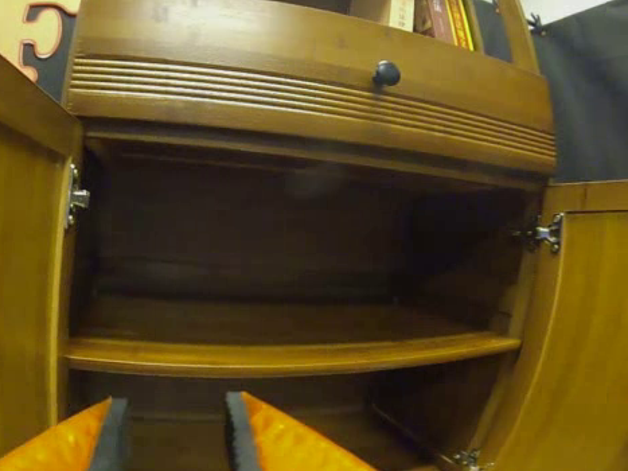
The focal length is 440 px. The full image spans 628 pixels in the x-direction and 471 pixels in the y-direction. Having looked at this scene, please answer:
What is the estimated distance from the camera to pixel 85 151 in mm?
309

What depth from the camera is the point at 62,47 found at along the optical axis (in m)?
0.647

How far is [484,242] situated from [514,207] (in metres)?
0.077

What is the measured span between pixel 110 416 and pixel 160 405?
0.659 meters

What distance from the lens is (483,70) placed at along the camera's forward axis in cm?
43.4

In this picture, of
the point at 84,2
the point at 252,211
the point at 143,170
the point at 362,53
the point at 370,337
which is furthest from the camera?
the point at 252,211

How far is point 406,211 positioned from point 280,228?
244 millimetres

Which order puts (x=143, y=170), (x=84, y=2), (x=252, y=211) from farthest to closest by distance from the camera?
(x=252, y=211) > (x=143, y=170) > (x=84, y=2)

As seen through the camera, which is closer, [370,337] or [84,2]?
[84,2]

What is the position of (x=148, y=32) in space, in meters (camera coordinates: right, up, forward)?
(-0.128, 0.194, 0.303)

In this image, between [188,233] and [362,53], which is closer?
[362,53]

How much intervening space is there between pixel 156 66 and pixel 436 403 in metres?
0.660

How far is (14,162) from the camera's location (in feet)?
0.602

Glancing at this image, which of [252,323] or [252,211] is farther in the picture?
[252,211]

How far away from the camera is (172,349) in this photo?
0.379 m

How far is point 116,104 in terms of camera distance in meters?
0.294

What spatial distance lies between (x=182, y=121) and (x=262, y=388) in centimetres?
58.8

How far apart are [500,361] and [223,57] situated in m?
0.522

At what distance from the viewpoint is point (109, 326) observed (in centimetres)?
41.8

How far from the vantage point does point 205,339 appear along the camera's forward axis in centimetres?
42.6

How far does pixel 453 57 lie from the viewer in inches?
16.46

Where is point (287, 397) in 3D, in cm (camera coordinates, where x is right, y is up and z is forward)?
(-3.1, -34.0, 75.2)

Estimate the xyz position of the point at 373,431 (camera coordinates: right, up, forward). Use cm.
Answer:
(13.6, -40.4, 72.4)
